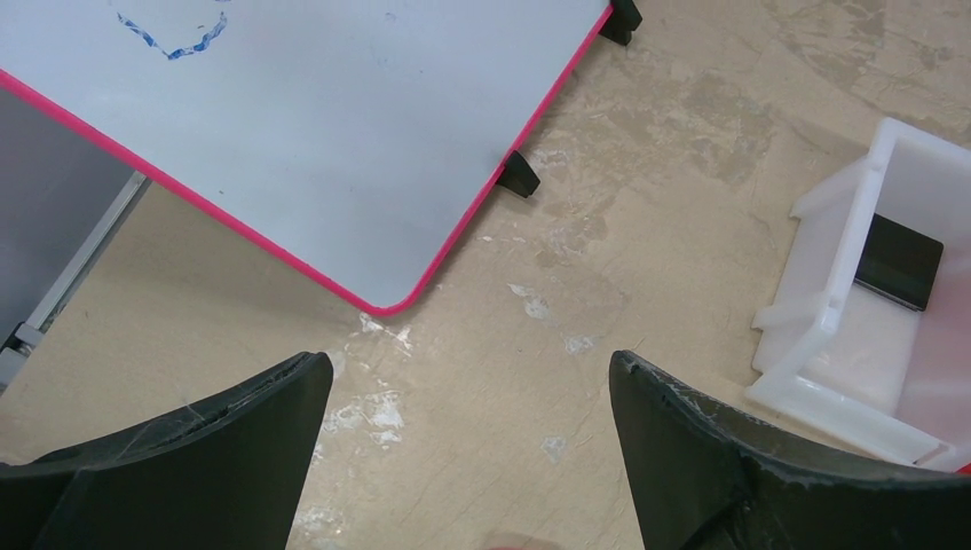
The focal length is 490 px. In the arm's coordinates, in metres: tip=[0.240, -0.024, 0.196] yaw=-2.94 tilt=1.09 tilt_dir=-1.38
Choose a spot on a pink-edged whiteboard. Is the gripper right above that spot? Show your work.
Pink-edged whiteboard: at (329, 117)
Spot straight below the gripper: (472, 389)
Error right in the image ≈ -0.077 m
Error up in the image ≈ 0.135 m
Image right, in the arm's axes = (cos(yaw), sin(yaw)) = (cos(-2.94), sin(-2.94)) = (-0.980, -0.200)
Image up, in the arm's axes = (-sin(yaw), cos(yaw)) = (0.200, -0.980)
Move = error right × image right + error up × image up = -0.077 × (-0.980, -0.200) + 0.135 × (0.200, -0.980) = (0.102, -0.117) m
Target = tip + move = (0.240, -0.024) + (0.102, -0.117) = (0.342, -0.141) m
Distance to move = √(0.102² + (-0.117)²) = 0.155 m
Lined up (within 0.02 m)? 0.155 ≥ 0.02, so no
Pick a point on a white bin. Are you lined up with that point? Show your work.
White bin: at (861, 361)
Spot straight below the gripper: (472, 389)
Error right in the image ≈ 0.266 m
Error up in the image ≈ 0.019 m
Image right, in the arm's axes = (cos(yaw), sin(yaw)) = (cos(-2.94), sin(-2.94)) = (-0.980, -0.200)
Image up, in the arm's axes = (-sin(yaw), cos(yaw)) = (0.200, -0.980)
Move = error right × image right + error up × image up = 0.266 × (-0.980, -0.200) + 0.019 × (0.200, -0.980) = (-0.257, -0.072) m
Target = tip + move = (0.240, -0.024) + (-0.257, -0.072) = (-0.017, -0.096) m
Distance to move = √((-0.257)² + (-0.072)²) = 0.267 m
Lined up (within 0.02 m)? 0.267 ≥ 0.02, so no
